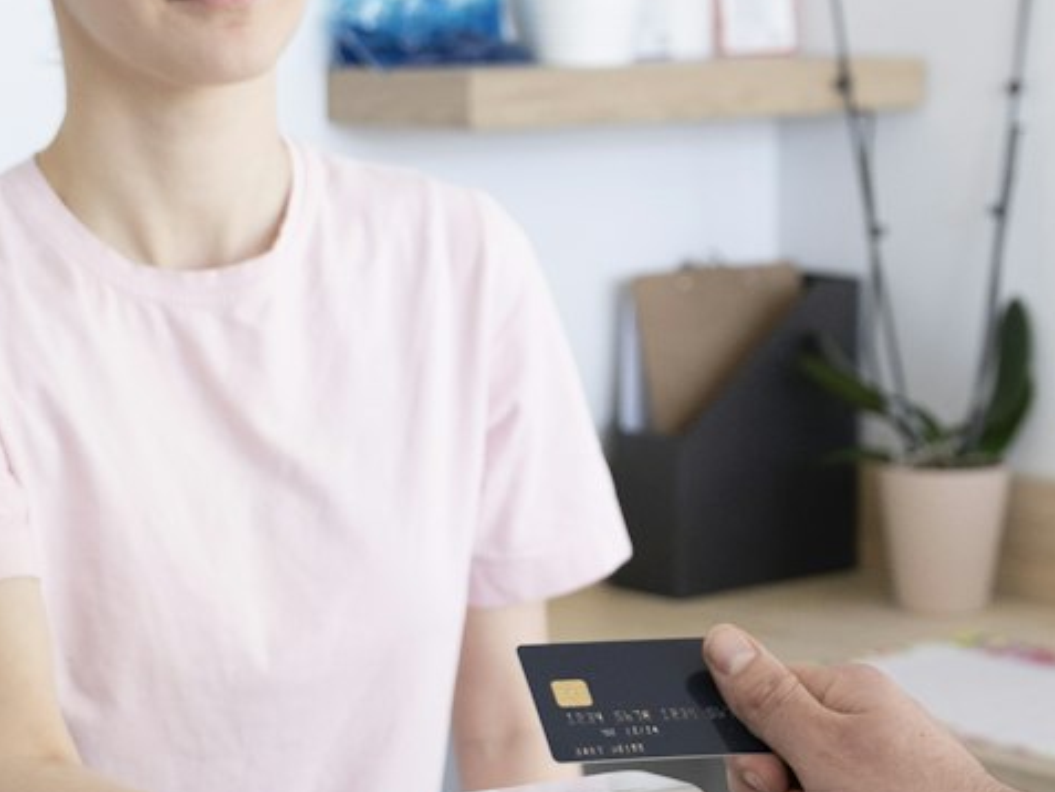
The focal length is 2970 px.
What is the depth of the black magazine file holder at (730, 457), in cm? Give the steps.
Edges: (797, 274), (795, 580)
Real size ≈ 35.5 cm
Apparent size = √((797 - 795)² + (580 - 274)²) = 306 px
Depth = focal length × real size / apparent size = 2970 × 35.5 / 306 = 344.6 cm
